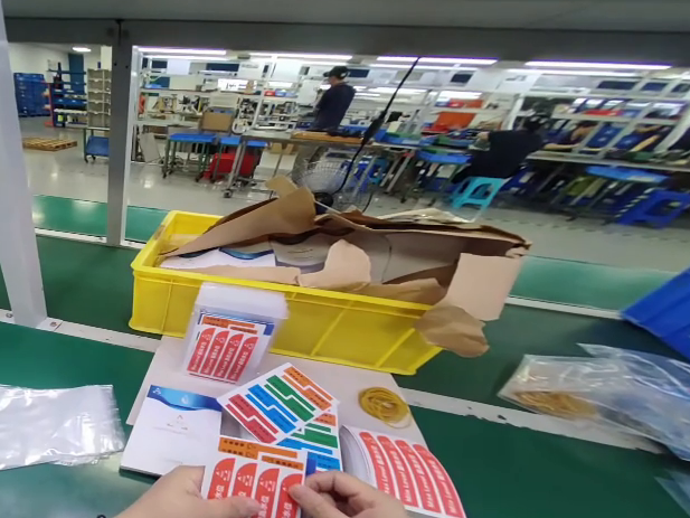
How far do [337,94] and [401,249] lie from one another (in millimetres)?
3574

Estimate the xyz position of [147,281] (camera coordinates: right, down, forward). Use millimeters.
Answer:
(-255, 33, 466)

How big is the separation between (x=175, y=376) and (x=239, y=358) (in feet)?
0.318

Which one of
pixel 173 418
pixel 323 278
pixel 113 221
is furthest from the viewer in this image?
pixel 113 221

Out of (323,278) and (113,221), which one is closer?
(323,278)

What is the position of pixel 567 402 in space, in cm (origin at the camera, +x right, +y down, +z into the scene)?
(29.2, 28.4, 72.0)

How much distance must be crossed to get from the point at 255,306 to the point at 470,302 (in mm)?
220

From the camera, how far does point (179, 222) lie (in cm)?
74.2

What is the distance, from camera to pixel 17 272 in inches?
13.69

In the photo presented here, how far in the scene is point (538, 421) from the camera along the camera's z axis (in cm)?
66.1

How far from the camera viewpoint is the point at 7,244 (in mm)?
324

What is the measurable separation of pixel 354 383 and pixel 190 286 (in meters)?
0.304

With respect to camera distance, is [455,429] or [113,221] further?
[113,221]

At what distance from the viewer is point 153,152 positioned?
4.874 meters

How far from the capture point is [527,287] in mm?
1437

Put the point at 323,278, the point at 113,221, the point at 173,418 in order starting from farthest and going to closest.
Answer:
the point at 113,221, the point at 323,278, the point at 173,418

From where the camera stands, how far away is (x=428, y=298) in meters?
0.586

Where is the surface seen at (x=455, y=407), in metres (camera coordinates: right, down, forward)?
(0.147, 0.281, 0.624)

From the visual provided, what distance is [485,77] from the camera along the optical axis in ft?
15.385

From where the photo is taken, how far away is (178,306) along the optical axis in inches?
19.68

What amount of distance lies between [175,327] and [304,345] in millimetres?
207

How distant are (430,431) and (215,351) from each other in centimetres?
31.0
